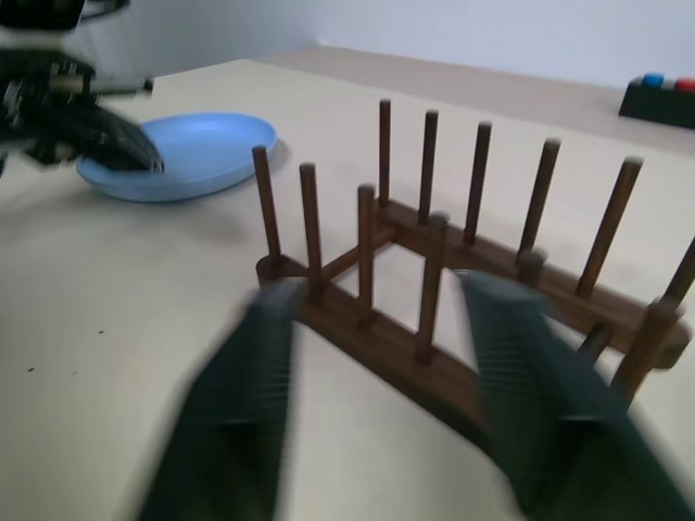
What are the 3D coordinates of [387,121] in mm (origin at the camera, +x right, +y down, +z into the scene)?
(31, -95, 292)

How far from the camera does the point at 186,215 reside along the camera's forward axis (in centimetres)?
36.2

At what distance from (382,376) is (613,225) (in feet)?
0.45

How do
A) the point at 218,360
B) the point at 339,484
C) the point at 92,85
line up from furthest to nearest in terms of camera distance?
the point at 92,85 → the point at 339,484 → the point at 218,360

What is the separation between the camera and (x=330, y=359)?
0.23 metres

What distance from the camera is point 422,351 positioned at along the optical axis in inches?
8.08

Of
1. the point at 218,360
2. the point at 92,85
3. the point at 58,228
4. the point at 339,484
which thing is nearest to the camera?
the point at 218,360

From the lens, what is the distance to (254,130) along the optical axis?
488 mm

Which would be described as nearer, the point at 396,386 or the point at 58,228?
the point at 396,386

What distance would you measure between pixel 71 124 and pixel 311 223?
0.15 m

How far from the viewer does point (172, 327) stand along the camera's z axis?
0.842 ft

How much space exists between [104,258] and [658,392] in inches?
14.08

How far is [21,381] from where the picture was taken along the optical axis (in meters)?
0.23

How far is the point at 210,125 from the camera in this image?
515mm

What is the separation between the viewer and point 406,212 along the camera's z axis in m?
0.33

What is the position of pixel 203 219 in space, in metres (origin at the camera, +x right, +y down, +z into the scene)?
(-0.115, -0.033, 0.354)

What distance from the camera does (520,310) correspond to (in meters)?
0.08

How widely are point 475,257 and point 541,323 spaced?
0.726 ft

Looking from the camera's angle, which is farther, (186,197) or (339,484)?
(186,197)

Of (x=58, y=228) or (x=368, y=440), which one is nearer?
(x=368, y=440)

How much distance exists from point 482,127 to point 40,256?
0.34 m

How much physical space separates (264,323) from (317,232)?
16.2 cm

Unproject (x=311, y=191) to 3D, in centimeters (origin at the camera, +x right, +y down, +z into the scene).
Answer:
(-1.6, -3.5, 21.8)
